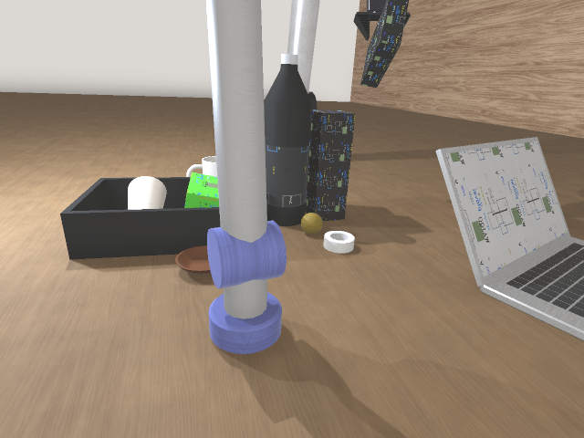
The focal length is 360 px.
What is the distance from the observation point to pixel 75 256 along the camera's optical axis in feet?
1.781

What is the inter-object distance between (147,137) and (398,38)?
129.7cm

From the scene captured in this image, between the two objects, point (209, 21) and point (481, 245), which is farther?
point (481, 245)

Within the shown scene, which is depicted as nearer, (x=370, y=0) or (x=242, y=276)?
(x=242, y=276)

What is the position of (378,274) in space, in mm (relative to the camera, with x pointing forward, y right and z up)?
(541, 131, -84)

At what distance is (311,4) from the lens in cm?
99.8

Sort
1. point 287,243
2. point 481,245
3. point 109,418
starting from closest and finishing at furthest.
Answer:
point 109,418 → point 481,245 → point 287,243

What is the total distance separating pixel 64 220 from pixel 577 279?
2.487 feet

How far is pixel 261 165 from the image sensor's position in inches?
13.22

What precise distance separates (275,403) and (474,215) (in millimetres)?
389

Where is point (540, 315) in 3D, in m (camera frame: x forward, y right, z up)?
(0.446, 0.312, -0.121)

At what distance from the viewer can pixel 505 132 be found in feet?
7.861

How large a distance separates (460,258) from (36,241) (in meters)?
0.714

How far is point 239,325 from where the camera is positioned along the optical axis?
36.2cm

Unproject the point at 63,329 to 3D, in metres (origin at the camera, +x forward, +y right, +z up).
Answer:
(0.396, -0.254, -0.123)

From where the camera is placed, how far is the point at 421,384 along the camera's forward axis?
0.344 m

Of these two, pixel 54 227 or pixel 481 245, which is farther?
pixel 54 227

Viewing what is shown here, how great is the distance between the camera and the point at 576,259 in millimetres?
587

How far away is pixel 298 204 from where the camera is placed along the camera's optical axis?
69.7 cm

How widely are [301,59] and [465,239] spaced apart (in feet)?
2.580

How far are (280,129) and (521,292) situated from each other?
449mm

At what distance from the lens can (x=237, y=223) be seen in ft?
1.107

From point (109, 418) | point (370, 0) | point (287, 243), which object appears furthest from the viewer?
point (370, 0)
